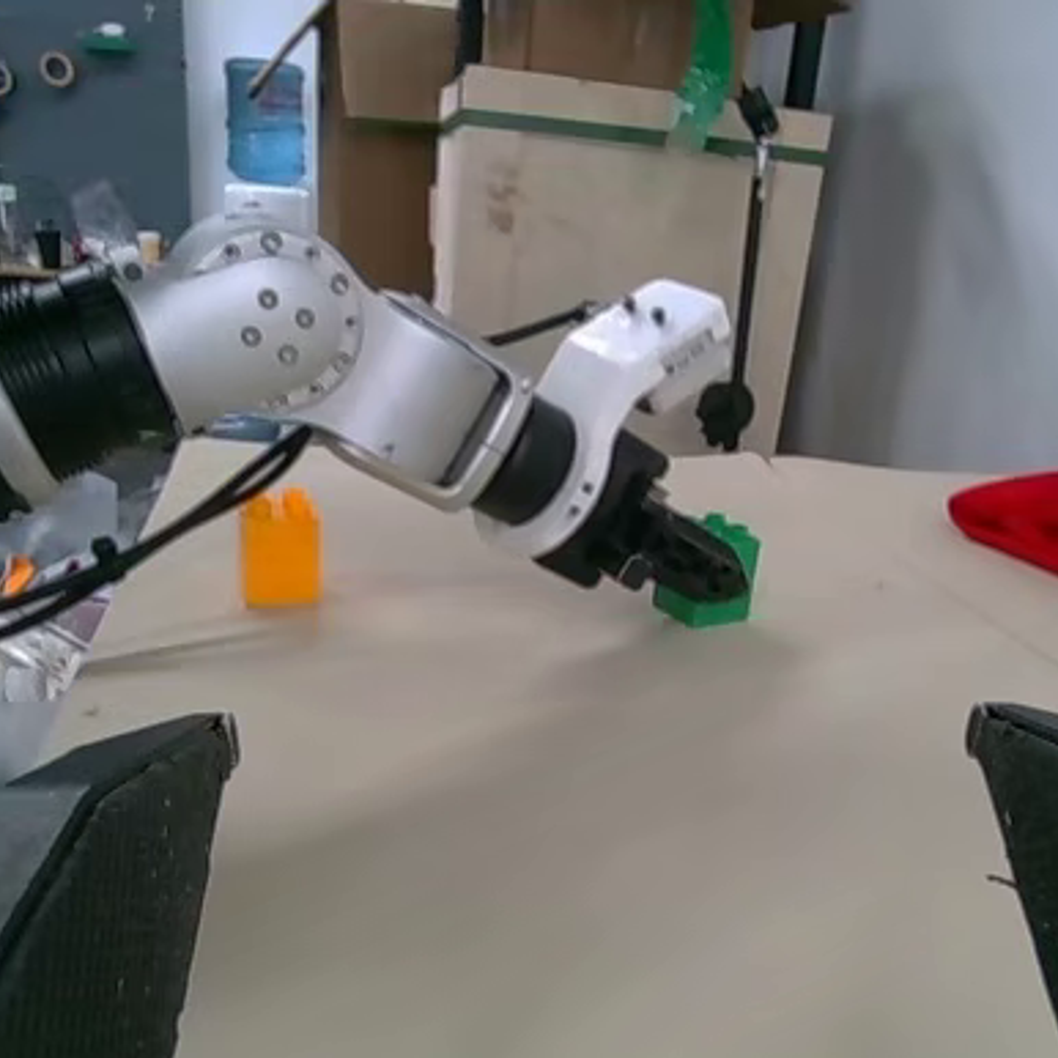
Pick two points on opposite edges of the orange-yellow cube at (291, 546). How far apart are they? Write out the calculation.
Physical size ≈ 3.3 cm
Opposite edges: (239, 546), (322, 546)
Size in pixels = 322 - 239 = 83 px
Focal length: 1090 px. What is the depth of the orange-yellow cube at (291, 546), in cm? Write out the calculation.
Depth = focal length × physical size / size in pixels = 1090 × 3.3 / 83 = 43.3 cm
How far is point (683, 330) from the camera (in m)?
0.40
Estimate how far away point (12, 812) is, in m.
0.07
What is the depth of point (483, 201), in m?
1.15
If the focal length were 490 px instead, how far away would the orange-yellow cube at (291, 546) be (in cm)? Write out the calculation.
Depth = focal length × physical size / size in pixels = 490 × 3.3 / 83 = 19.5 cm
